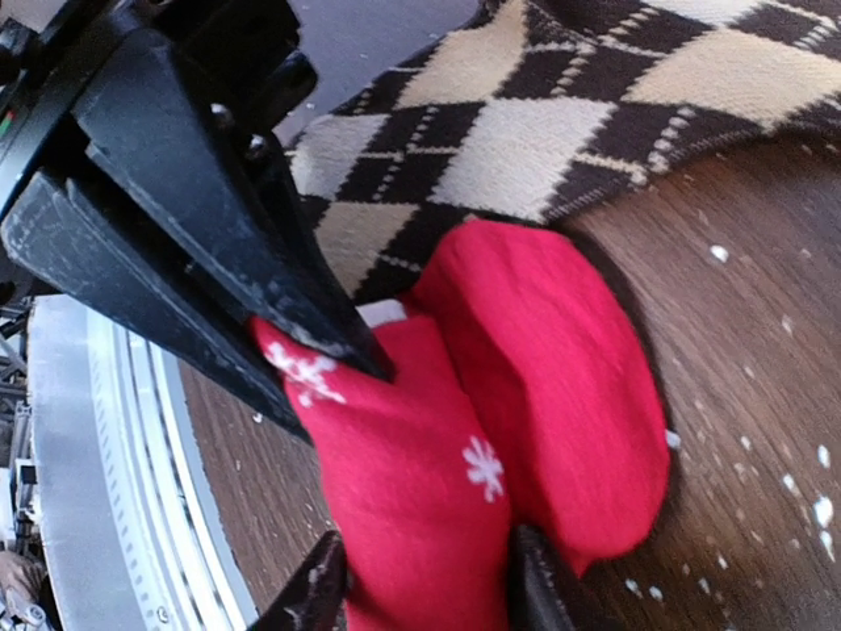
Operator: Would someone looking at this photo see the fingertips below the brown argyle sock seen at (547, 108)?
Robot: yes
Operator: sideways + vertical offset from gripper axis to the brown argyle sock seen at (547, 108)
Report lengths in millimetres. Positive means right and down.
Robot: [29, -94]
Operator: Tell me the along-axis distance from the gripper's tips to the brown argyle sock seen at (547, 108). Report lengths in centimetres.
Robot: 5.2
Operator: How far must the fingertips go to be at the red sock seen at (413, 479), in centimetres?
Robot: 3.2
